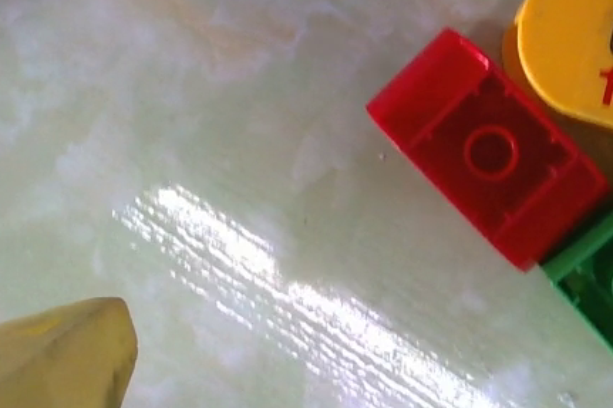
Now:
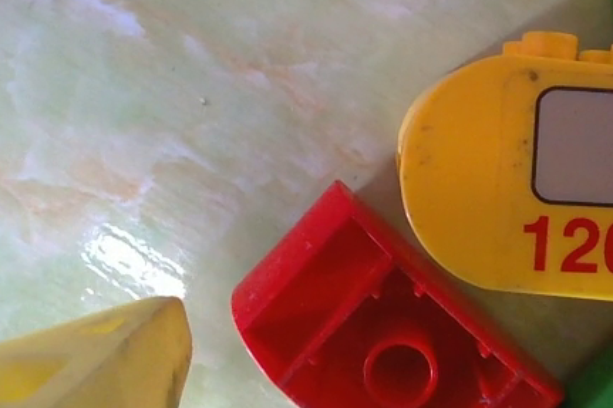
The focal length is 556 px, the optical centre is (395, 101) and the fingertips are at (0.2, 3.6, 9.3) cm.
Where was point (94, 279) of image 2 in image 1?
[260, 100]
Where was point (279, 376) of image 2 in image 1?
[405, 144]
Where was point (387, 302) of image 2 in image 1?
[484, 100]
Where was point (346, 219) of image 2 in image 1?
[456, 46]
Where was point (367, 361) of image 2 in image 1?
[468, 141]
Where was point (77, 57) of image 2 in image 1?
out of view
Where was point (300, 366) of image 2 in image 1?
[421, 138]
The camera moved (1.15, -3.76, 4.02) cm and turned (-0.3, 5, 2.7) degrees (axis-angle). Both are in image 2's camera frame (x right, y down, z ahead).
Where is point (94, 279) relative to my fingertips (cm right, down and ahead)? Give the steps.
Match in image 1: (260, 100)
Lens distortion: small
With the camera's turn undone = (260, 100) rotated by (0.3, -5, -2.7) degrees = (207, 105)
Shift in y = 105 - 279 = -174 px
Pixels from centre = 105 - 101 = 4 px
Depth = (focal length * move down - pixels from centre * move ahead) / shift = (556 * (-3.76) - 4 * 4.02) / (-174) = (-2090.56 - 16.08) / (-174) = -2106.64 / (-174) = 12.1 cm
Right of the camera = (x - centre x) * depth / focal length = (94 - 395) * 12.1 / 556 = -6.6 cm
Down from the camera = (y - centre y) * depth / focal length = (279 - 101) * 12.1 / 556 = 3.9 cm
From the fingertips = (right, down, depth) - fingertips = (-6.6, 3.9, 12.1) - (0.2, 3.6, 9.3) = (-6.8, 0.3, 2.8) cm
Between the fingers? no
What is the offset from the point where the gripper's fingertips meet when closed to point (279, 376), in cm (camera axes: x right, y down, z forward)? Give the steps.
Match in image 1: (405, 144)
Lens distortion: small
With the camera's turn undone = (405, 144) rotated by (0.3, -5, -2.7) degrees = (358, 142)
Shift in y = 142 - 376 = -234 px
Pixels from centre = 142 - 101 = 41 px
Depth = (focal length * move down - pixels from centre * move ahead) / shift = (556 * (-3.76) - 41 * 4.02) / (-234) = (-2090.56 - 164.82) / (-234) = -2255.38 / (-234) = 9.6 cm
Right of the camera = (x - centre x) * depth / focal length = (279 - 395) * 9.6 / 556 = -2.0 cm
Down from the camera = (y - centre y) * depth / focal length = (376 - 101) * 9.6 / 556 = 4.7 cm
From the fingertips = (right, down, depth) - fingertips = (-2.0, 4.7, 9.6) - (0.2, 3.6, 9.3) = (-2.2, 1.1, 0.3) cm
Between the fingers? maybe
